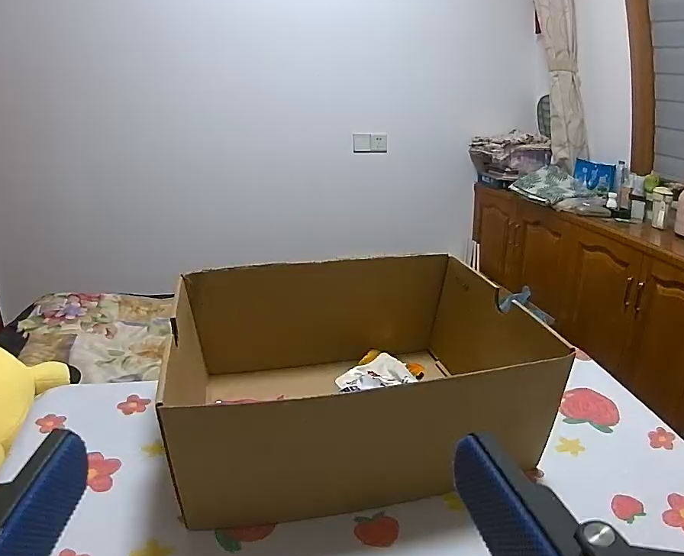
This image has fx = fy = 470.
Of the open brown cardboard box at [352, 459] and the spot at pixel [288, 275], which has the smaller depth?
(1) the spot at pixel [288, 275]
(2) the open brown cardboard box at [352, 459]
2
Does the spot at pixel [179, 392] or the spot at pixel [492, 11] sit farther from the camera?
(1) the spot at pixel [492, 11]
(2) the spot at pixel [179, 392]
1
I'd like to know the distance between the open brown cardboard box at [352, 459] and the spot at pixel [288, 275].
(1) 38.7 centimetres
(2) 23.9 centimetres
2
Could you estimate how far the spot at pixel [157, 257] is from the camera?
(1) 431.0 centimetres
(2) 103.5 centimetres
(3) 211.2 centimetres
3
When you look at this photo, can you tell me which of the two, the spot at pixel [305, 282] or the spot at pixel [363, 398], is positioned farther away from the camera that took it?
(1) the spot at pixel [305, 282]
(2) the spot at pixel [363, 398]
1
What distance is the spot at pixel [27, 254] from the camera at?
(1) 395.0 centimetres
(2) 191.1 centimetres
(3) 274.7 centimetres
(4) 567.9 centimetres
2
